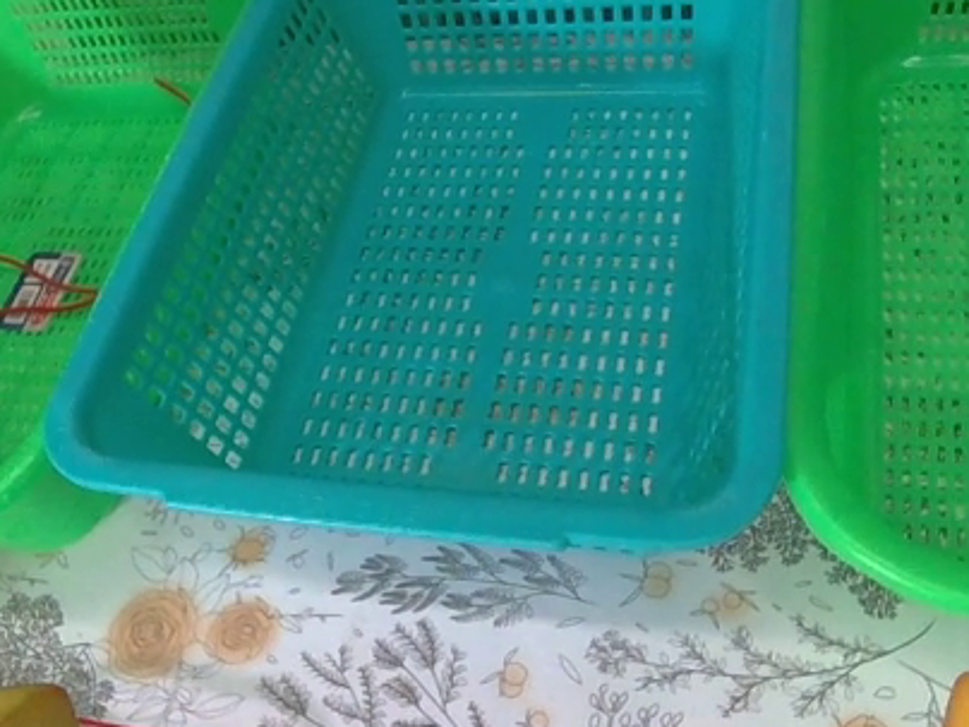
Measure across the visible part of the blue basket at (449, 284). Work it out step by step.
Actual size ~ 25.9 cm
Edges: (154, 199), (787, 218)
Apparent size = sqrt((787 - 154)**2 + (218 - 199)**2) = 633 px
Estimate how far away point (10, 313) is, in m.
0.518
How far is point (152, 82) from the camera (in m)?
0.598
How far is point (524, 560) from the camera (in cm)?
39.3
